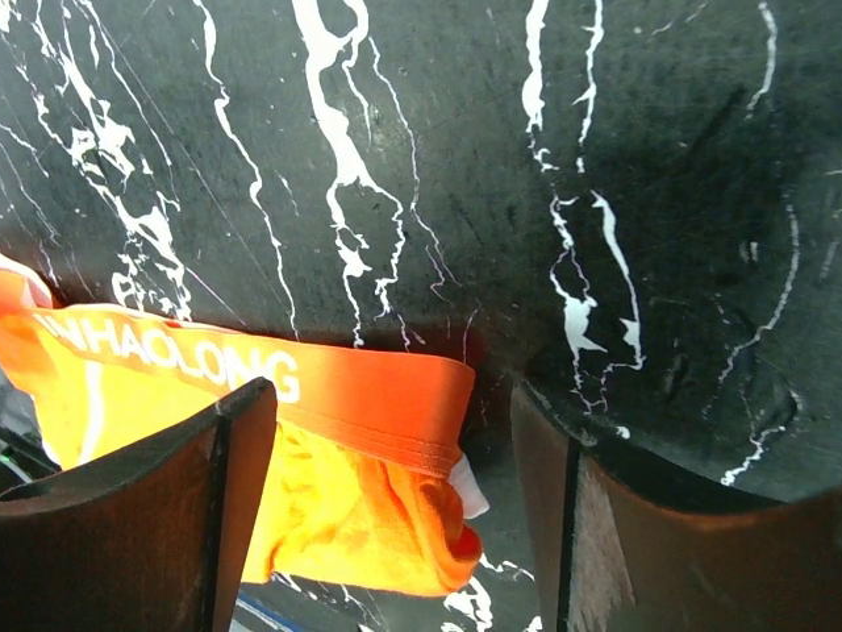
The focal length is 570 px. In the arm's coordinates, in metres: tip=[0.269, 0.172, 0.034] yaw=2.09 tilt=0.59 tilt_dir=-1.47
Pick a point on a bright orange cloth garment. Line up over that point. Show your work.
Bright orange cloth garment: pixel (119, 369)
Going straight down, the gripper lands at: (421, 355)
Offset right in the picture: about -0.155 m
Offset up in the picture: about -0.070 m
Picture right, in the arm's axes = (cos(yaw), sin(yaw)) = (cos(2.09), sin(2.09)) = (-0.496, 0.868)
Picture up, in the arm's axes = (-sin(yaw), cos(yaw)) = (-0.868, -0.496)
Move = offset right * picture right + offset up * picture up = -0.155 * (-0.496, 0.868) + (-0.070) * (-0.868, -0.496) = (0.138, -0.100) m
Goal = tip + move = (0.269, 0.172) + (0.138, -0.100) = (0.407, 0.072) m
Length of the move = sqrt(0.138^2 + (-0.100)^2) = 0.170 m
Lined up before moving (within 0.02 m)? 0.170 >= 0.02, so no
